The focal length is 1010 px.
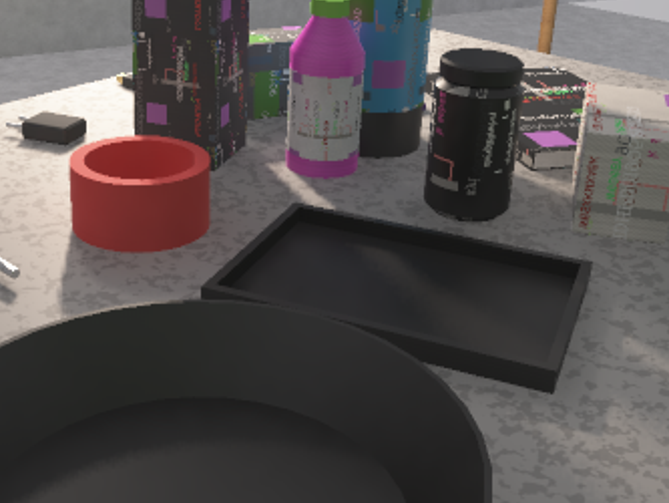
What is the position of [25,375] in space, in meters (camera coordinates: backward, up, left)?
(-0.474, -0.057, 0.145)

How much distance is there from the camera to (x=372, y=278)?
643mm

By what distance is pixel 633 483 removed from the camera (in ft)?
1.569

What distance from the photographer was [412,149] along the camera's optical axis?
0.864m

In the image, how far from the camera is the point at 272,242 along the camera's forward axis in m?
0.674

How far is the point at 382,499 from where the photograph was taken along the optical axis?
45.1 cm

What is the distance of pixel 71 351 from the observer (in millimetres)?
492

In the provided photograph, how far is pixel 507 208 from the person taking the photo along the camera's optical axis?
0.746m

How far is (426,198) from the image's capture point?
74.9 centimetres

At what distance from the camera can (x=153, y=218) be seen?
2.151ft
